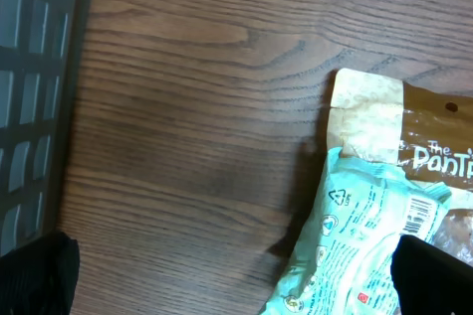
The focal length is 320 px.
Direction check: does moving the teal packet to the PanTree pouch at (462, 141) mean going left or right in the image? right
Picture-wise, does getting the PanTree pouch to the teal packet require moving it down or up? down
